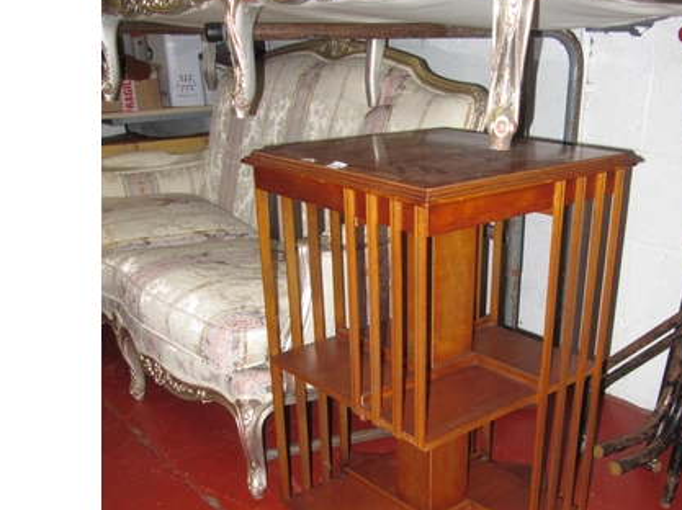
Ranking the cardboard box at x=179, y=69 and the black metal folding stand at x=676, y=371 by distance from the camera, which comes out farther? The cardboard box is further.
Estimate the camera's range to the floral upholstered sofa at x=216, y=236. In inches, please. It's about 106.1 in away.
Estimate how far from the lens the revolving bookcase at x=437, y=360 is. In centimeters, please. I'd estimate 196.2 cm.
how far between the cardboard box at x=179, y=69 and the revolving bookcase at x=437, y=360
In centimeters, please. That's roughly 200.4 cm.
